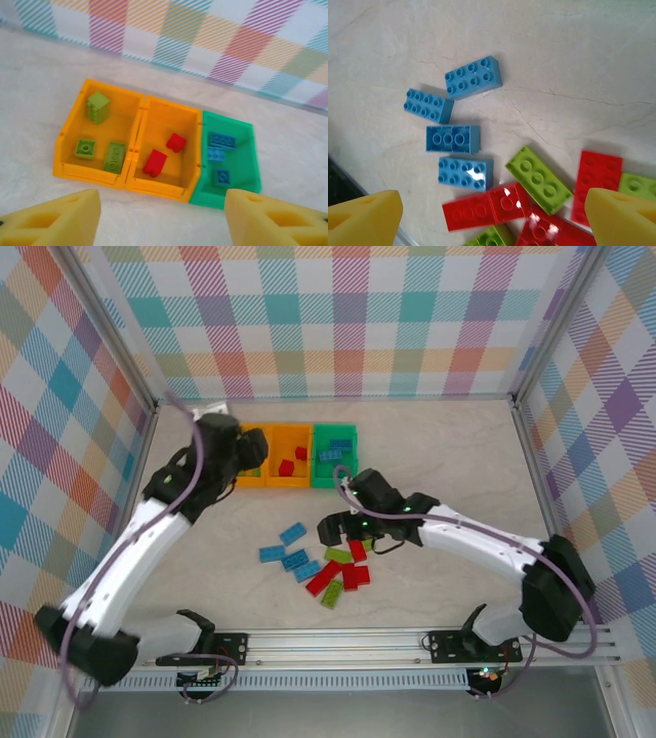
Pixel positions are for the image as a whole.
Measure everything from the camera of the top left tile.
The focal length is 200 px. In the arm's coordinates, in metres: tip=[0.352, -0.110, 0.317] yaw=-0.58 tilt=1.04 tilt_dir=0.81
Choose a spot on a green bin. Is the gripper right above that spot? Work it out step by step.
Green bin: at (241, 169)
Going straight down, the gripper lands at: (111, 234)
Offset right in the image ≈ 0.250 m
Offset up in the image ≈ 0.121 m
Image right, in the arm's axes = (cos(yaw), sin(yaw)) = (cos(-0.58), sin(-0.58)) = (0.836, -0.548)
Image up, in the arm's axes = (-sin(yaw), cos(yaw)) = (0.548, 0.836)
Move = offset right * image right + offset up * image up = 0.250 * (0.836, -0.548) + 0.121 * (0.548, 0.836) = (0.275, -0.036) m
New position = tip + move = (0.352, -0.110) + (0.275, -0.036) = (0.627, -0.146) m
Length of the move = sqrt(0.275^2 + (-0.036)^2) = 0.277 m
Lined up (within 0.02 m)? 0.277 >= 0.02, so no
